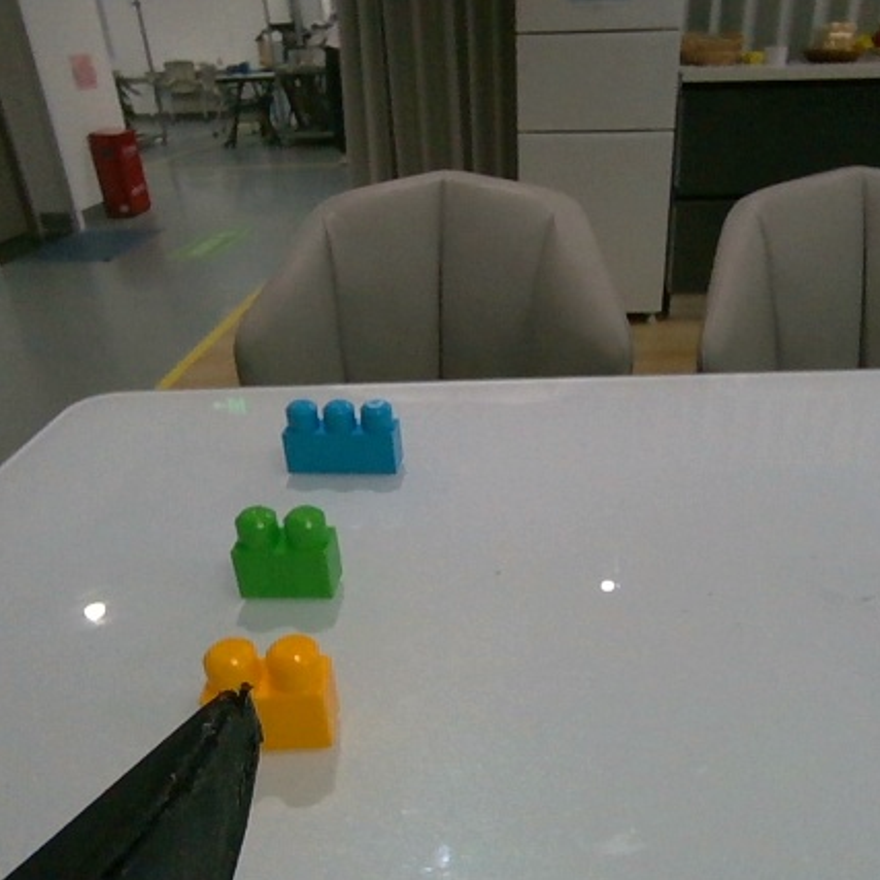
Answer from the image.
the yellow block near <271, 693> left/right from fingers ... Left by 12.0 centimeters.
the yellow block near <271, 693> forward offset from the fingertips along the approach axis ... 23.3 centimeters.
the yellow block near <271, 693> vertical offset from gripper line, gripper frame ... Down by 22.0 centimeters.
